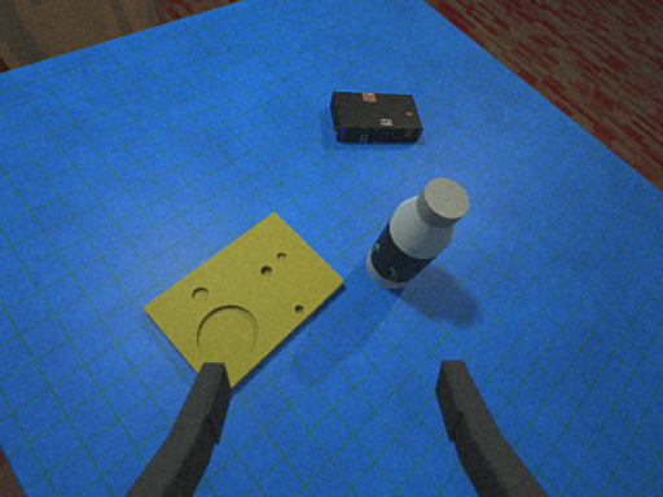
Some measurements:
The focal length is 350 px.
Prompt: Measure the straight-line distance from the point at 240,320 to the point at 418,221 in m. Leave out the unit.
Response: 0.15

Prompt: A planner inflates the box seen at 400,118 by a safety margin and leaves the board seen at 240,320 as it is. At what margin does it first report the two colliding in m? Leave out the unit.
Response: 0.11

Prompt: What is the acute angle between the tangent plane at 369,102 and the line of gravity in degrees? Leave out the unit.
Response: 90

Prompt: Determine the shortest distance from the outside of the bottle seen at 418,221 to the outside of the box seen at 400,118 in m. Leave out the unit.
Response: 0.12

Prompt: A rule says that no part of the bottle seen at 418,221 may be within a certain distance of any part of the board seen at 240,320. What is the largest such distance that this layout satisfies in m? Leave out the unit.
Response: 0.03

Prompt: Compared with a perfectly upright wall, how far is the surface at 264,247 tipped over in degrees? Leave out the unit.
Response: 90

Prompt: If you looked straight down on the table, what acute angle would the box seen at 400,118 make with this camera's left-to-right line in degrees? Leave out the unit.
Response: 8

